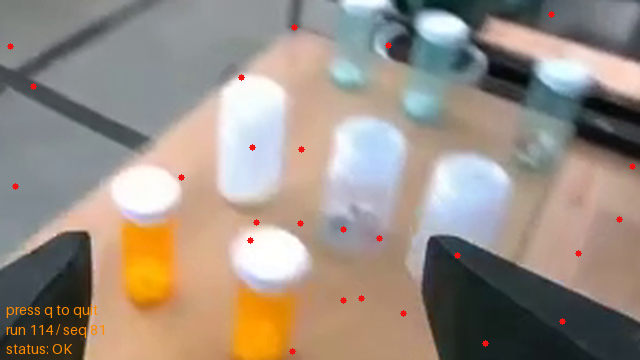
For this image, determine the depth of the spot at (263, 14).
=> Close to 2.59 metres.
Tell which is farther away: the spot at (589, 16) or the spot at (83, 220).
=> That would be the spot at (589, 16).
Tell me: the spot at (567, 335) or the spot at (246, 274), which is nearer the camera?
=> The spot at (567, 335) is the nearer one.
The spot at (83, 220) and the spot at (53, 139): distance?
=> Roughly 1.69 metres in a straight line.
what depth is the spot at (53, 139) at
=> It's 1.91 metres away.
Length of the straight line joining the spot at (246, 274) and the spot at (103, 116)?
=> Just about 1.88 metres.
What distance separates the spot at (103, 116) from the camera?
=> It's about 2.02 metres away.
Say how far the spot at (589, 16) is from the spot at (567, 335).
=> I'd say 2.67 metres.
